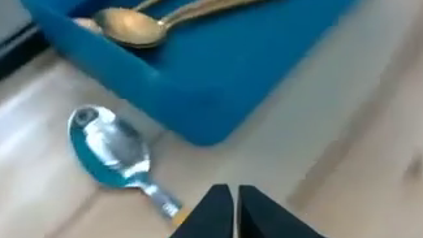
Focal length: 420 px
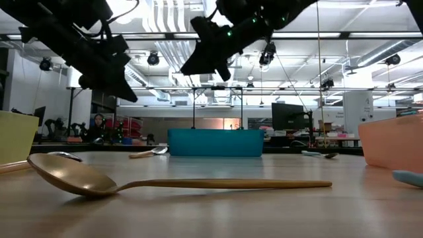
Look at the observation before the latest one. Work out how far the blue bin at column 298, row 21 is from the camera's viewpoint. 10.2 inches
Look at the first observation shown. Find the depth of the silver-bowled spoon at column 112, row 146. 10.5 inches
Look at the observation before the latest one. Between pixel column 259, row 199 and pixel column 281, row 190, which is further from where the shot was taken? pixel column 281, row 190
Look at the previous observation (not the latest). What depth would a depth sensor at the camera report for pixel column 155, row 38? 12.5 inches
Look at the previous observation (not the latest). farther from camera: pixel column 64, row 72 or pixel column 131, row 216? pixel column 64, row 72
